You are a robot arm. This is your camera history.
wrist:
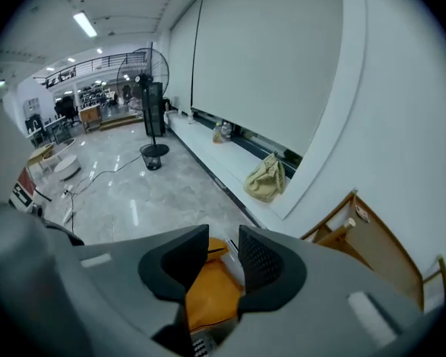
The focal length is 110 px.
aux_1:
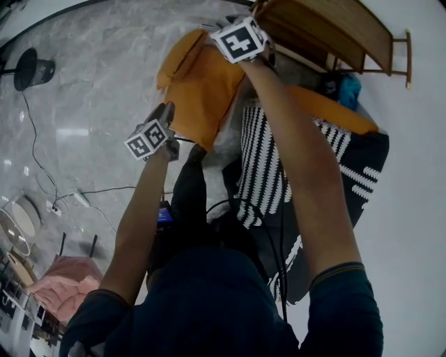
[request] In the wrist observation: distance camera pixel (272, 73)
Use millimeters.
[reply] 664 mm
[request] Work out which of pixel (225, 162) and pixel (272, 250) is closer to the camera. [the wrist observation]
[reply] Pixel (272, 250)
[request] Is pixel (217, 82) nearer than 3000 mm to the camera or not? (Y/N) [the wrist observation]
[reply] Y
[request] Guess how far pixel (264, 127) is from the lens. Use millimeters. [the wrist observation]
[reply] 941 mm
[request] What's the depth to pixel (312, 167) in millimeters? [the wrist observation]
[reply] 574 mm
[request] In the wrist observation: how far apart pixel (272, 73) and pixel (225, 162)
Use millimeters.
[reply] 910 mm
